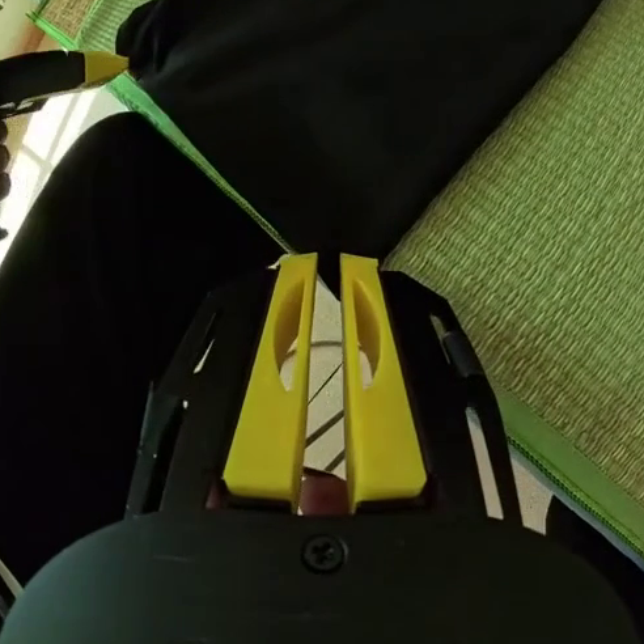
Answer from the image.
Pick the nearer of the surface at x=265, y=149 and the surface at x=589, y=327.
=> The surface at x=589, y=327
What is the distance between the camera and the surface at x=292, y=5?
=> ~10.0 inches
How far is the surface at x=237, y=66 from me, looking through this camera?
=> ~11.0 inches
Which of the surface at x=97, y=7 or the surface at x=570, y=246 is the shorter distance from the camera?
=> The surface at x=570, y=246
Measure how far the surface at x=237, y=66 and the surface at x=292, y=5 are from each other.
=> ~3.0 inches
